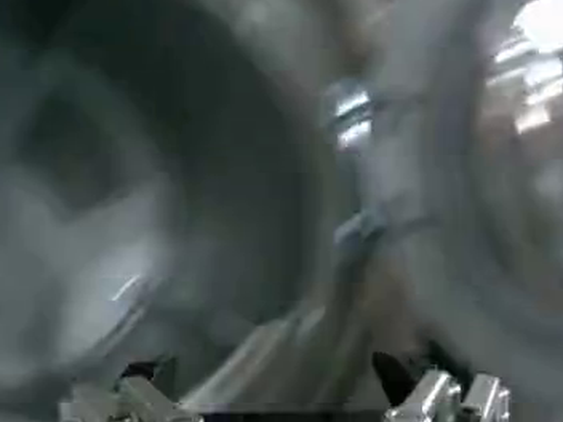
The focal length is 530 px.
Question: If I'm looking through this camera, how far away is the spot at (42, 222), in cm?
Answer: Approximately 38.2cm.

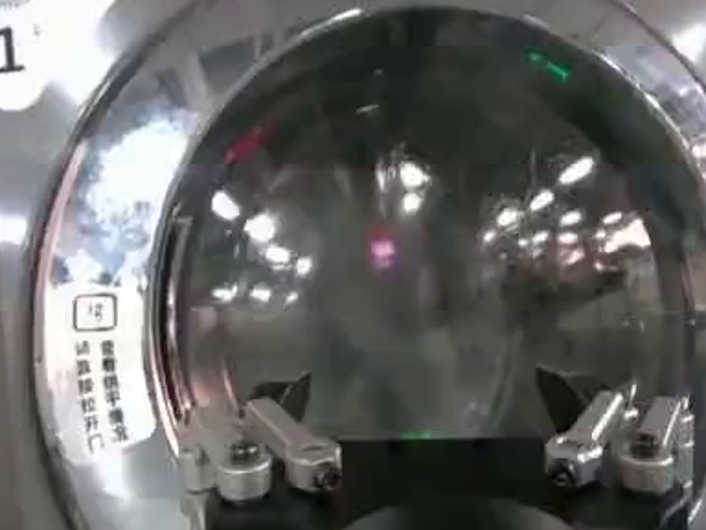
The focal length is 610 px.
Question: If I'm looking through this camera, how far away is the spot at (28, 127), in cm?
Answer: Approximately 41.9cm.

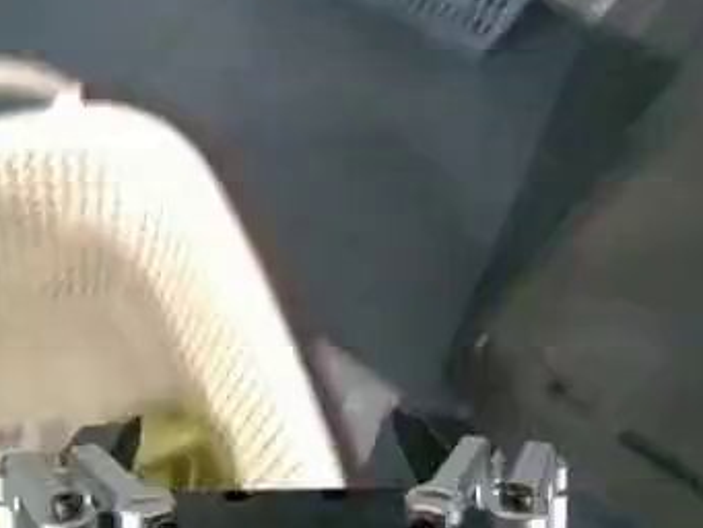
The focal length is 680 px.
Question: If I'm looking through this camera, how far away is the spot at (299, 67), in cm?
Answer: Approximately 89.8cm.

